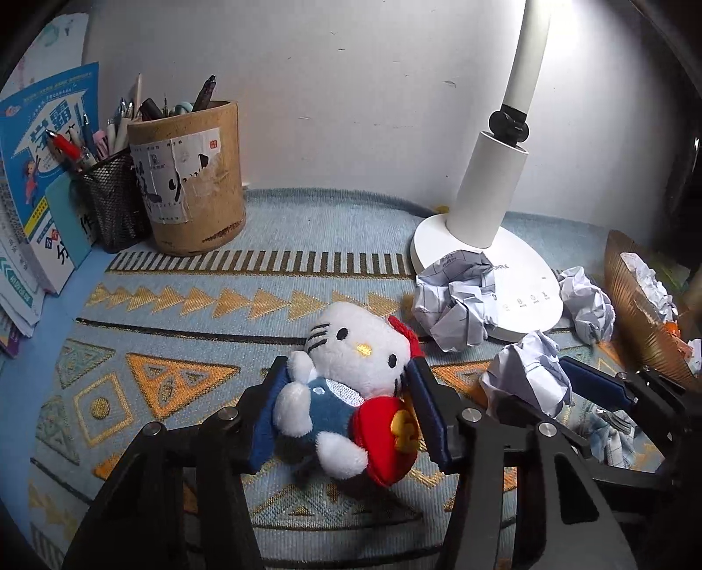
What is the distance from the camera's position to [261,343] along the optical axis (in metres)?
0.157

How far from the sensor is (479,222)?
210 mm

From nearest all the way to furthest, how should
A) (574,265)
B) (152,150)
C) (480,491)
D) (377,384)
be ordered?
(480,491) < (377,384) < (152,150) < (574,265)

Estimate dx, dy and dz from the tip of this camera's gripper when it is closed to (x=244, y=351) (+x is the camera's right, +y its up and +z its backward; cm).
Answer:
(-6.2, -0.1, -2.1)

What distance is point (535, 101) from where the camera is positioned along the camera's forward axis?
0.182 metres

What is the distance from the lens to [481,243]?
0.732 feet

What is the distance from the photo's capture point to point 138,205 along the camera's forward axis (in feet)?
0.643

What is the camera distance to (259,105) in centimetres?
19.7

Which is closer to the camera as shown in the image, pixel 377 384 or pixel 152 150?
pixel 377 384

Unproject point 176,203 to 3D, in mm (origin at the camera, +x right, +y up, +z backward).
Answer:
(-130, 68, -166)

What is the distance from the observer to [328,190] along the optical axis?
0.883 feet

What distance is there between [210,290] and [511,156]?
0.252 metres

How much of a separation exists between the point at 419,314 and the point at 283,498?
0.132m

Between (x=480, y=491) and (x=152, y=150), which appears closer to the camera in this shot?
(x=480, y=491)

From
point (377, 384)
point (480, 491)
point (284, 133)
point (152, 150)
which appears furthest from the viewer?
point (284, 133)

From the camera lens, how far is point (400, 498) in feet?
0.335

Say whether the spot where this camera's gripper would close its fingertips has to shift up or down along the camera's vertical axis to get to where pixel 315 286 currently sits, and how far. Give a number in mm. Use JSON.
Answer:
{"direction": "up", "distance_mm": 39}

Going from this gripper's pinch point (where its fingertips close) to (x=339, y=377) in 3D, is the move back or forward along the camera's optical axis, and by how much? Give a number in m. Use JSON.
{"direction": "back", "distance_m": 0.021}

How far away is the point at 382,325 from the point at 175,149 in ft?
0.581

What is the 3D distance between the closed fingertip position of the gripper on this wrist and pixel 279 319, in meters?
0.063

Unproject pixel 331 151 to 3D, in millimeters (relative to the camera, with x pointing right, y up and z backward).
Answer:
(-16, 139, -240)

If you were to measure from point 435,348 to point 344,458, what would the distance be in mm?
108

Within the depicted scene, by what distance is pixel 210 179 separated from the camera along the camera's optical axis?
171 millimetres

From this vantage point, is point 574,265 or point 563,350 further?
point 574,265

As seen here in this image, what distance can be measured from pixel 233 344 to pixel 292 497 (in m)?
0.096

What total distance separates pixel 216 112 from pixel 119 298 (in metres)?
0.164

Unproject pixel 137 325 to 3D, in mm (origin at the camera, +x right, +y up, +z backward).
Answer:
(-152, -24, -150)
